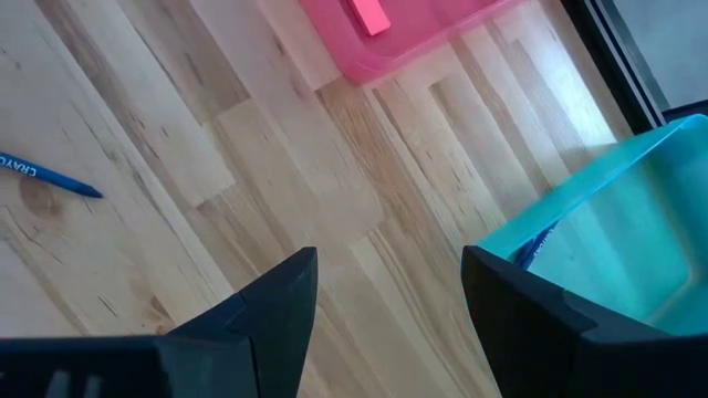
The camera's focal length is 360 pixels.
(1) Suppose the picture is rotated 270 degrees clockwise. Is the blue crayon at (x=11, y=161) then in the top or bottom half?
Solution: bottom
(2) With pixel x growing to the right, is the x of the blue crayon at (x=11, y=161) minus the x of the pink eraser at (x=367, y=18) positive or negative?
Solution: negative
